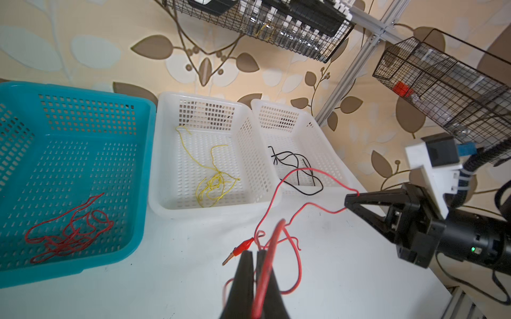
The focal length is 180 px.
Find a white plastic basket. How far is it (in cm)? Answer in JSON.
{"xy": [221, 122], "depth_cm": 58.2}
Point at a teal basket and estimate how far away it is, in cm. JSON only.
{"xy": [77, 136], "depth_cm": 42.2}
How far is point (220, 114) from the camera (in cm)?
56.8
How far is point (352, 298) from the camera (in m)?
0.416
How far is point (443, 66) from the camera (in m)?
0.500
